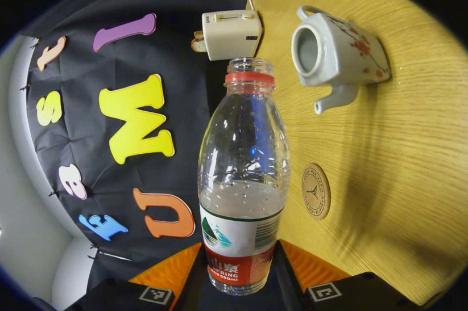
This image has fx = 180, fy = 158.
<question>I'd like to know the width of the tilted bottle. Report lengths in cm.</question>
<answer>5.3 cm</answer>
